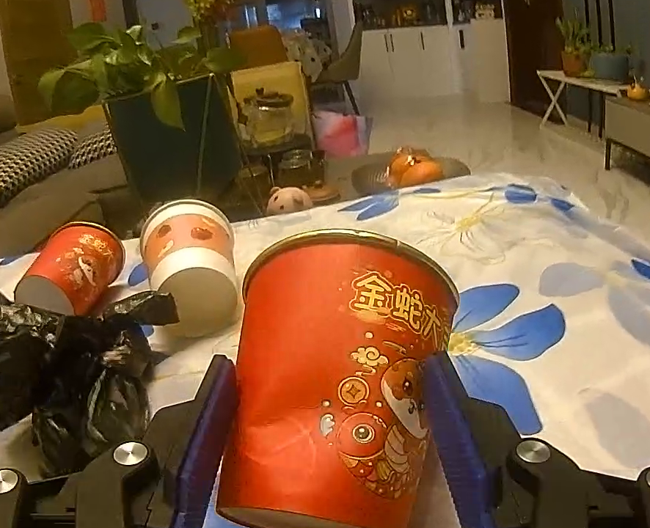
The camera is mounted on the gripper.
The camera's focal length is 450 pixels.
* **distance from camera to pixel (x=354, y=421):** 0.10 metres
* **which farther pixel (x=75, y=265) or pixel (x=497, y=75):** pixel (x=497, y=75)
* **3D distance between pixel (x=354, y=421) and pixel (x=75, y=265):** 0.27 metres
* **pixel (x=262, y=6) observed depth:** 4.37 metres
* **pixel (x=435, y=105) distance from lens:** 4.01 metres
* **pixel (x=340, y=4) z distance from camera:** 4.34 metres
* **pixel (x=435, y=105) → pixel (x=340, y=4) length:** 1.61 metres
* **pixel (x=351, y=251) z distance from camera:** 0.13 metres
